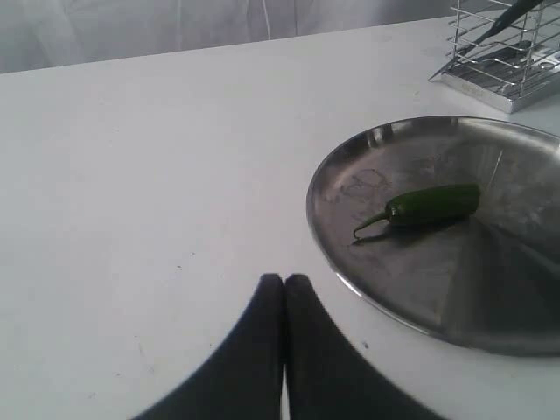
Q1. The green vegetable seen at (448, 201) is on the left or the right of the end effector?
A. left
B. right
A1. B

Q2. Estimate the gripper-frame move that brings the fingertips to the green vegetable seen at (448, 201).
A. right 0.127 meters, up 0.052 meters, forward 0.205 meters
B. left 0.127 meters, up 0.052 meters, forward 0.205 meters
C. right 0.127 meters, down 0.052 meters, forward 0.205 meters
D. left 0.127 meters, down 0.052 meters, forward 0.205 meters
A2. C

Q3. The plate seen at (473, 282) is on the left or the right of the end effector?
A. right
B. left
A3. A

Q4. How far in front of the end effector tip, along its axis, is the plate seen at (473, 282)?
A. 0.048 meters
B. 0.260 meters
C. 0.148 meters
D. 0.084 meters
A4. C

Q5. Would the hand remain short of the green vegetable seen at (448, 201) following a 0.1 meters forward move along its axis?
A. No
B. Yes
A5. B

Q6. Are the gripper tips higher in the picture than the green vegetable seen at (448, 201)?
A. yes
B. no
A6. B

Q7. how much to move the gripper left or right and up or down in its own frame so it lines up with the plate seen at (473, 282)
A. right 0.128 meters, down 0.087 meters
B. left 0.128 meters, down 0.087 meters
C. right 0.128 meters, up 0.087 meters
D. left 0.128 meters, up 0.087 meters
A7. A

